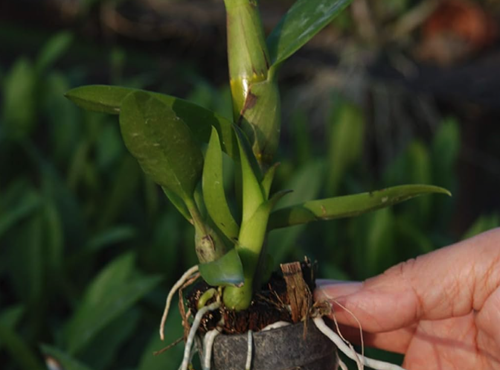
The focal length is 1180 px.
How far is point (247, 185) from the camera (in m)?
0.423
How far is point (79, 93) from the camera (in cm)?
41.3
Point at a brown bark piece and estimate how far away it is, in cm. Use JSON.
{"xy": [297, 291], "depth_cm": 42.2}
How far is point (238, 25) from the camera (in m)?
0.424
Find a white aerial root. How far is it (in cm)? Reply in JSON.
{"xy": [171, 295], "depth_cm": 43.2}
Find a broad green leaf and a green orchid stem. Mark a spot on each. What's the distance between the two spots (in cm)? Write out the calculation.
Broad green leaf: at (348, 204), depth ≈ 42.1 cm
Green orchid stem: at (248, 258), depth ≈ 41.8 cm
Gap in the image plane ≈ 4.0 cm
Depth gap = 42.1 − 41.8 = 0.3 cm
Straight-line distance = √(gap in the image plane² + depth gap²) = √(4.0² + 0.3²) = 4.0 cm
